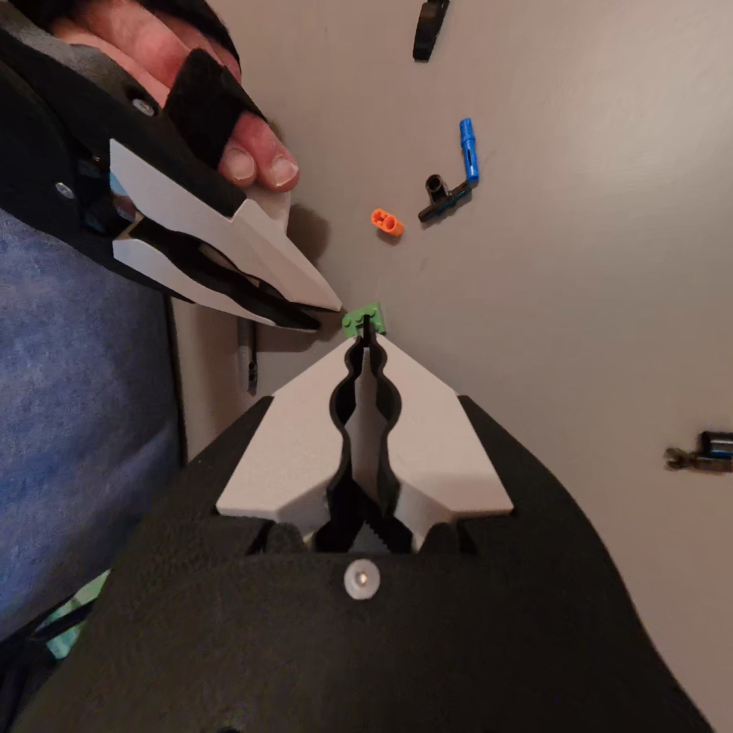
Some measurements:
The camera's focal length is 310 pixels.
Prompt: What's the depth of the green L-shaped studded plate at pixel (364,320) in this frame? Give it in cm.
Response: 15.6 cm

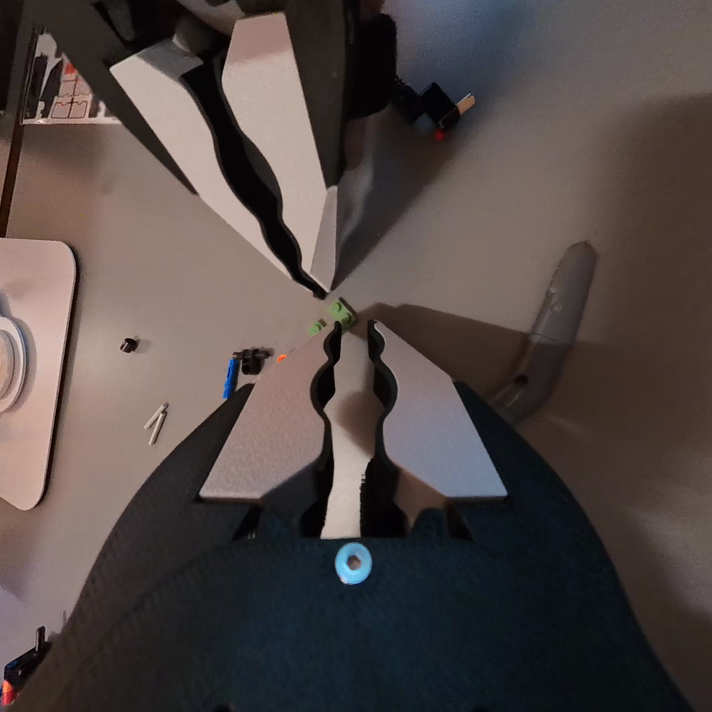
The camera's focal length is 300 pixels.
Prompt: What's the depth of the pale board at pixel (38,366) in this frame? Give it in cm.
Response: 25.0 cm

